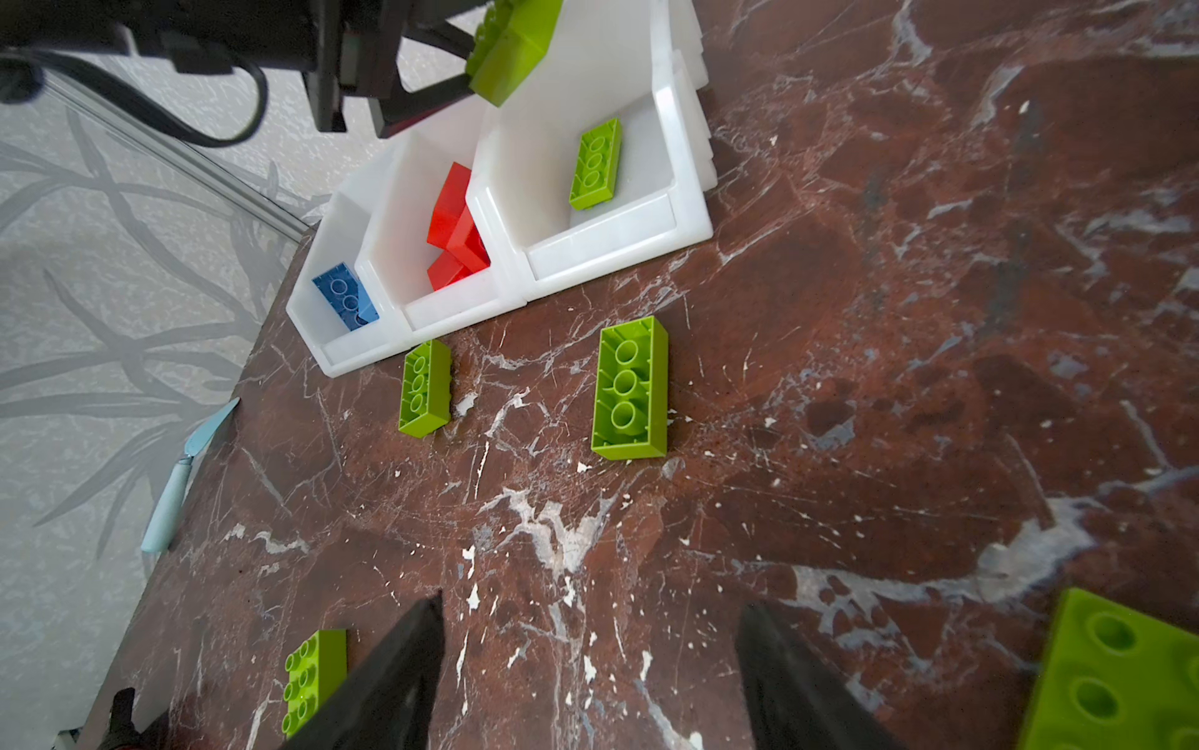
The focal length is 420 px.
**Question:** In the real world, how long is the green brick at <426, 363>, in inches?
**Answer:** 2.7

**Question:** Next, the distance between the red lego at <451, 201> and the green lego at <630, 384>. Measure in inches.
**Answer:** 8.2

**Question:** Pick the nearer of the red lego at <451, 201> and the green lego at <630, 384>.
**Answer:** green lego

